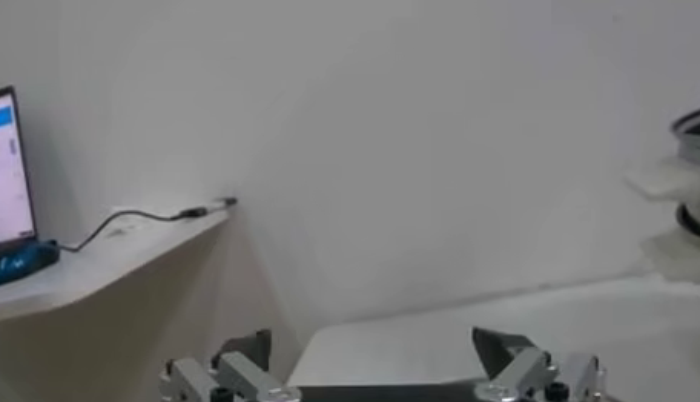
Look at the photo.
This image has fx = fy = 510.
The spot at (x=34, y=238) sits 28.0 inches from the camera.
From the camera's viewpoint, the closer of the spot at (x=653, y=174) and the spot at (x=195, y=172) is the spot at (x=653, y=174).
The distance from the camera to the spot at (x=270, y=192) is 28.3 inches.
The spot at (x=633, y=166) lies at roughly 25.3 inches from the camera.
